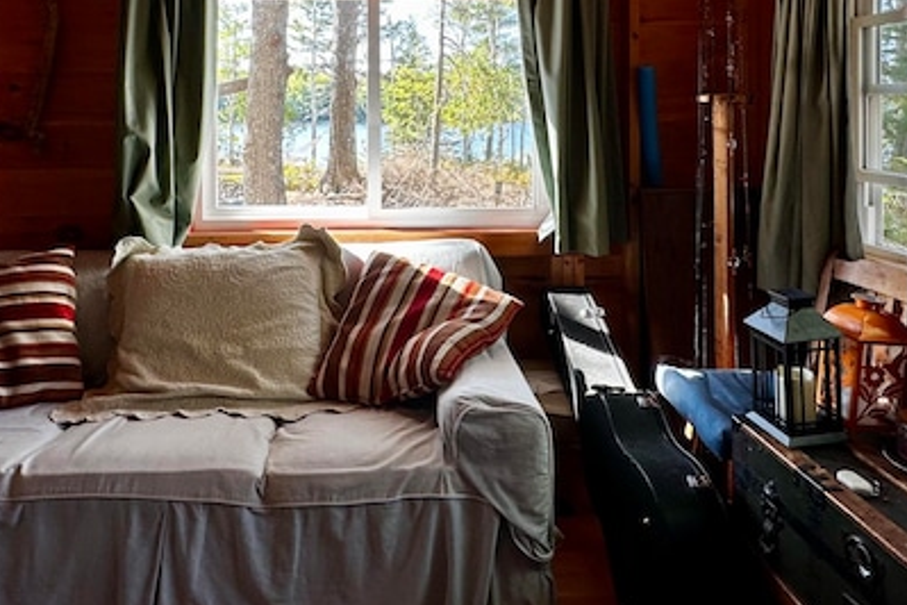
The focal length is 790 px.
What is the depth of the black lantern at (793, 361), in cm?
163.4
